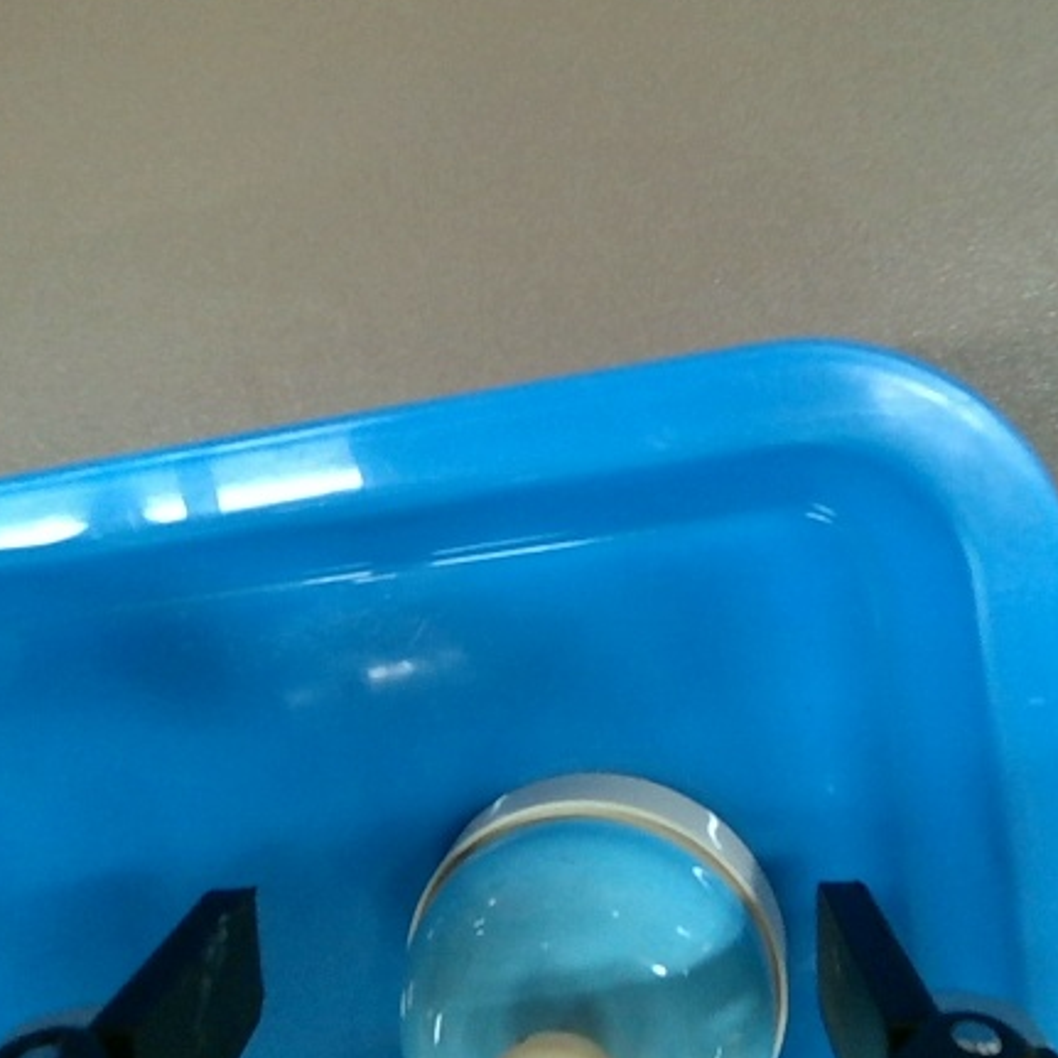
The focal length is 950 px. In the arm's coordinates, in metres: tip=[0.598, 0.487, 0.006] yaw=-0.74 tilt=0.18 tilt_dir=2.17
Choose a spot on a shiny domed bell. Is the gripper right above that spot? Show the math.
Shiny domed bell: pixel (587, 968)
Where the gripper would land: (536, 901)
Offset right in the image ≈ 0.014 m
Offset up in the image ≈ 0.004 m
Image right, in the arm's axes = (cos(yaw), sin(yaw)) = (cos(-0.74), sin(-0.74)) = (0.738, -0.674)
Image up, in the arm's axes = (-sin(yaw), cos(yaw)) = (0.674, 0.738)
Move = offset right × image right + offset up × image up = 0.014 × (0.738, -0.674) + 0.004 × (0.674, 0.738) = (0.013, -0.006) m
Goal = tip + move = (0.598, 0.487) + (0.013, -0.006) = (0.611, 0.481) m
Length of the move = √(0.013² + (-0.006)²) = 0.014 m
Lined up (within 0.02 m)? 0.014 < 0.02, so yes
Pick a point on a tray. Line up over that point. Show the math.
Tray: pixel (988, 529)
Where the gripper would land: (536, 901)
Offset right in the image ≈ 0.067 m
Offset up in the image ≈ 0.066 m
Image right, in the arm's axes = (cos(yaw), sin(yaw)) = (cos(-0.74), sin(-0.74)) = (0.738, -0.674)
Image up, in the arm's axes = (-sin(yaw), cos(yaw)) = (0.674, 0.738)
Move = offset right × image right + offset up × image up = 0.067 × (0.738, -0.674) + 0.066 × (0.674, 0.738) = (0.094, 0.004) m
Goal = tip + move = (0.598, 0.487) + (0.094, 0.004) = (0.692, 0.491) m
Length of the move = √(0.094² + 0.004²) = 0.094 m
Lined up to begin with (within 0.02 m)? 0.094 ≥ 0.02, so no
